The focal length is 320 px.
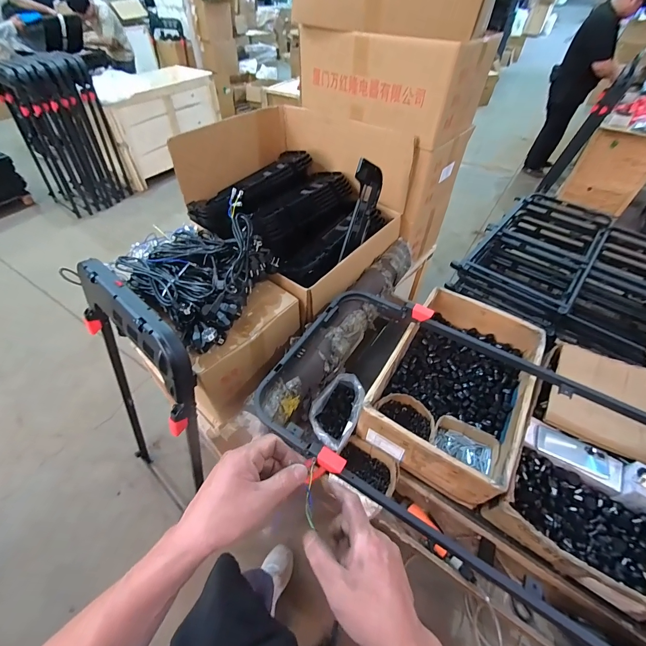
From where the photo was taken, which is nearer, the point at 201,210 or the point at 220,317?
the point at 220,317

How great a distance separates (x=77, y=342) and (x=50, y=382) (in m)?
0.248

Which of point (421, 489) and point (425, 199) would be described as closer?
point (421, 489)

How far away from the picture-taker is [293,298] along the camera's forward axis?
0.912 metres

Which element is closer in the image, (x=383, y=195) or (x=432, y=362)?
(x=432, y=362)

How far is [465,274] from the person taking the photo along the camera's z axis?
1722 mm

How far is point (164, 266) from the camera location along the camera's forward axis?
2.995 ft

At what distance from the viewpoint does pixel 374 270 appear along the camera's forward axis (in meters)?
1.098

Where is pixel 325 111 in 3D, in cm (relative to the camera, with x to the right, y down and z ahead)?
(0.9, -75.2, 113.2)

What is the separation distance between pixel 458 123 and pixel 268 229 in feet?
2.363

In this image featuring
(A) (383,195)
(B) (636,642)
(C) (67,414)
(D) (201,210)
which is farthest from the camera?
(C) (67,414)

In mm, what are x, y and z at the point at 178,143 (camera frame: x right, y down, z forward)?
(-438, -545, 964)

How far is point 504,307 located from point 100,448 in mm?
2193

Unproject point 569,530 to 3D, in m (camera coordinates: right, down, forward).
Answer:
(0.572, 0.480, 0.736)

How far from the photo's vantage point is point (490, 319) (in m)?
1.022

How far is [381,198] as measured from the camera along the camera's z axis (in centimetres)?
120.4

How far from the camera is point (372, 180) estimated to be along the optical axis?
3.192ft

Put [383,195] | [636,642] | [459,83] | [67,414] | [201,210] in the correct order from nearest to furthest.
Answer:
1. [636,642]
2. [459,83]
3. [201,210]
4. [383,195]
5. [67,414]

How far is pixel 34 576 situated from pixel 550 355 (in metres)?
2.141

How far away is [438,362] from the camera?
1.032 meters

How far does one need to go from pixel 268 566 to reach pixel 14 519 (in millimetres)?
1168

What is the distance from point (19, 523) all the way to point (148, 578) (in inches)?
68.05

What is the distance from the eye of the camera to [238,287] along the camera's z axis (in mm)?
818
